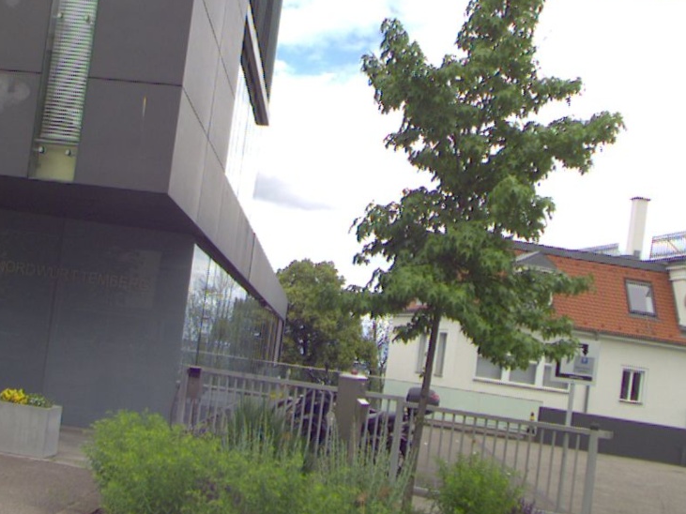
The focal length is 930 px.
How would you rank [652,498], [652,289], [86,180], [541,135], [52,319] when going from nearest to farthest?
1. [541,135]
2. [86,180]
3. [52,319]
4. [652,498]
5. [652,289]

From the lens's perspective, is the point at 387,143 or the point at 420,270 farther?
the point at 387,143

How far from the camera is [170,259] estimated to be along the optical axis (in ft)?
41.5

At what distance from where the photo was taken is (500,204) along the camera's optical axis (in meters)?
8.39

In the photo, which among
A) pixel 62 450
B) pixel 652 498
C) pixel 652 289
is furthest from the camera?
pixel 652 289

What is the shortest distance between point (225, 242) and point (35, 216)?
328 cm

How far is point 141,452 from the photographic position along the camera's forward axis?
5972 mm

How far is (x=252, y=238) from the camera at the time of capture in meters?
20.0

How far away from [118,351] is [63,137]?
386cm

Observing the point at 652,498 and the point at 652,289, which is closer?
the point at 652,498

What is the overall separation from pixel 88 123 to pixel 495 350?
4.58 m

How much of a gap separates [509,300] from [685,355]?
31670 millimetres

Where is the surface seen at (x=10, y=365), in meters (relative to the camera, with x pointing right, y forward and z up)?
(-4.62, 12.42, -1.45)

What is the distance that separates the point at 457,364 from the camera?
35398 millimetres

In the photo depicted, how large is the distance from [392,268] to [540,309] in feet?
4.74

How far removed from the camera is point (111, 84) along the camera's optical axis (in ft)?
30.9

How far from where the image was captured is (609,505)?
13953 mm

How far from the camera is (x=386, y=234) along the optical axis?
912 centimetres

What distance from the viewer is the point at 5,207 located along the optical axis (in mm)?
12341

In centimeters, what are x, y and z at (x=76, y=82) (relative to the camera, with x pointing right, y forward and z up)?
(-280, 956, 176)

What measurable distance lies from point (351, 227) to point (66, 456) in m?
3.91

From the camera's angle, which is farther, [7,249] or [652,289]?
[652,289]

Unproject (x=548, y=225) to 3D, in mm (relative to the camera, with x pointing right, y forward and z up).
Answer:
(1736, 8214, 250)
